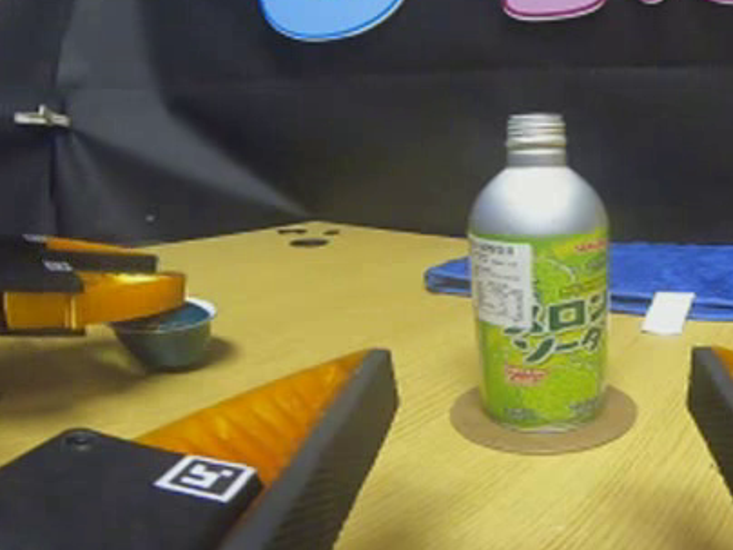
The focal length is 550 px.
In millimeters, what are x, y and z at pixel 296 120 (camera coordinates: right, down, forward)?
(-115, -256, 806)

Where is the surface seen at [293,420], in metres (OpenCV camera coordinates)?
(-0.019, 0.039, 0.123)

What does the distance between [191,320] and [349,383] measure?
0.854ft

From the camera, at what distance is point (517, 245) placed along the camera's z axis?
0.228 m

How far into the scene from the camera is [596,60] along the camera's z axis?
1.619ft

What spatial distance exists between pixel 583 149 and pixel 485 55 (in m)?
0.168

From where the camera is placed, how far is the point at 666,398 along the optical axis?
0.881 ft

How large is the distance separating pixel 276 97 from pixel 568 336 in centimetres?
69.9

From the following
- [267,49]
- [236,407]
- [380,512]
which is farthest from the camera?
[267,49]

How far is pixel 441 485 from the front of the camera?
0.231 m

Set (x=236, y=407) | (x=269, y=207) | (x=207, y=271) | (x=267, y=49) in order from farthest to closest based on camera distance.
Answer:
(x=269, y=207) → (x=267, y=49) → (x=207, y=271) → (x=236, y=407)

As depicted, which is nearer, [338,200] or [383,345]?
[383,345]

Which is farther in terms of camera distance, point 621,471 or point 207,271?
point 207,271

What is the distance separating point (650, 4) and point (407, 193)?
429 millimetres

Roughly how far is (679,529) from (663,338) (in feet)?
0.699

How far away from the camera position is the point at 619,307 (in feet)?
1.342

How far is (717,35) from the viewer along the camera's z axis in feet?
1.310

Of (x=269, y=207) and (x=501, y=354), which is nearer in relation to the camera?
(x=501, y=354)

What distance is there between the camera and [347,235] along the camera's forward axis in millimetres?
832

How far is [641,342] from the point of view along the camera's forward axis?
0.350 meters

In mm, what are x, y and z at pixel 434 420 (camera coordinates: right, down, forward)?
(32, 91, 291)

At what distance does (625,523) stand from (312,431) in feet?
0.482

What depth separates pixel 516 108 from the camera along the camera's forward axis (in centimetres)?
57.9
